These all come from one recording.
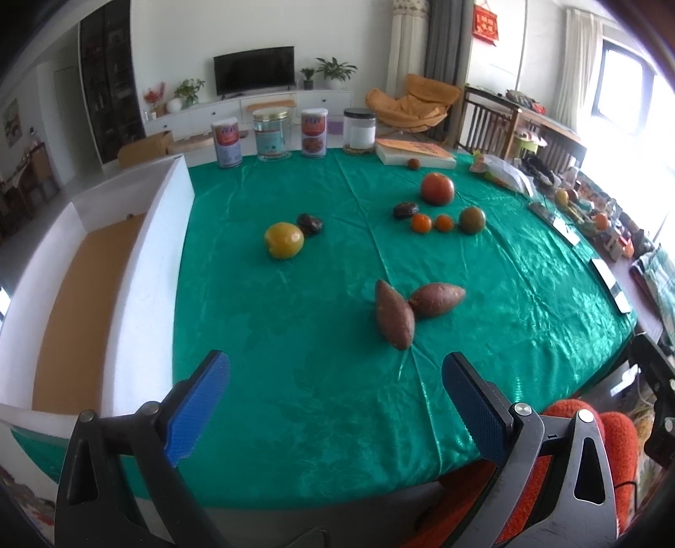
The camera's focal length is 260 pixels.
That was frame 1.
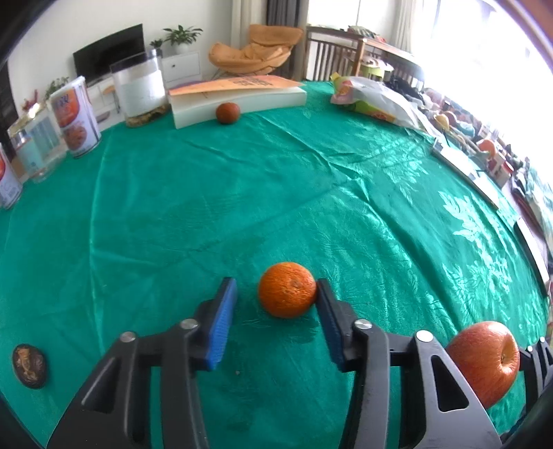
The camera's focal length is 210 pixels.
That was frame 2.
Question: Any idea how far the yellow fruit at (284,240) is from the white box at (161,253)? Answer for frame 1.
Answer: 16.0 cm

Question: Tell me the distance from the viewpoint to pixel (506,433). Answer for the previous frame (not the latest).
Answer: 5.6 cm

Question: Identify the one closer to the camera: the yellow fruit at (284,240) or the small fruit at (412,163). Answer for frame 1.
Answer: The yellow fruit

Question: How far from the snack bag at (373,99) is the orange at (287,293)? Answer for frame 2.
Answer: 32.9 cm

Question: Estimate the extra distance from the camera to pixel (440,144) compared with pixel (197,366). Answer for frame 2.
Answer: 20.9 cm

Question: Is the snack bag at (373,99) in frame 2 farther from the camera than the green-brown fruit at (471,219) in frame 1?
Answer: No

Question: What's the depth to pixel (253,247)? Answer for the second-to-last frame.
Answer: 36.6 cm

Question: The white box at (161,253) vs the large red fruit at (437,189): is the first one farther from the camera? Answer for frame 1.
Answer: No

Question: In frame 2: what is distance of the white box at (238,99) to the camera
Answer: 25.0 cm

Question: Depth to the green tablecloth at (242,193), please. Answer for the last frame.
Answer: 17.3 cm

